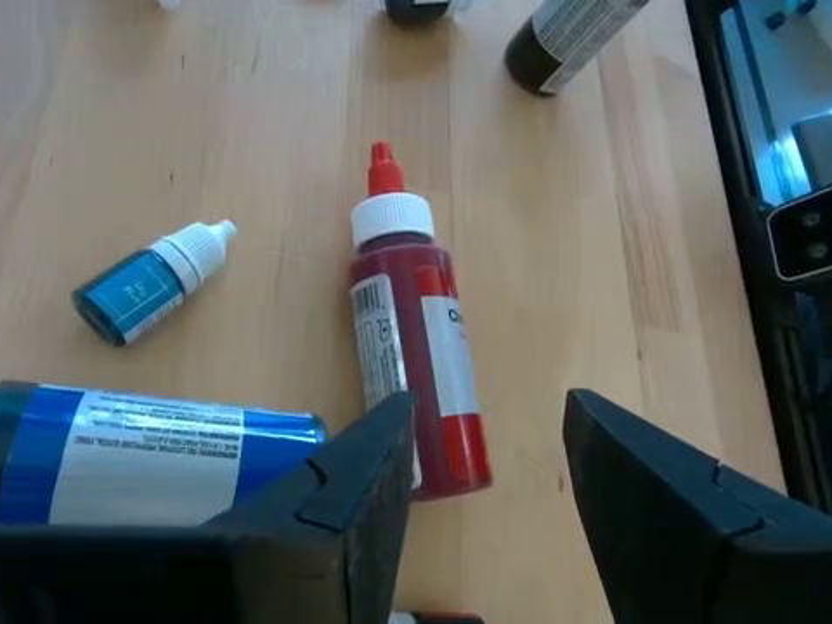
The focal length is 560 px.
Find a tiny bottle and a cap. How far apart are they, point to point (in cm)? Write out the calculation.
Tiny bottle: at (411, 338), depth ≈ 16.4 cm
Cap: at (193, 248), depth ≈ 15.9 cm
Gap in the image plane ≈ 6.7 cm
Depth gap = 16.4 - 15.9 = 0.5 cm
Straight-line distance = sqrt(gap in the image plane^2 + depth gap^2) = sqrt(6.7^2 + 0.5^2) = 6.7 cm
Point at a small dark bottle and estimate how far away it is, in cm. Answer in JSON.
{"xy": [553, 52], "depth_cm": 25.1}
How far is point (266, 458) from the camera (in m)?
0.133
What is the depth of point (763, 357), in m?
0.299
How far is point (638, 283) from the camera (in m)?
0.267
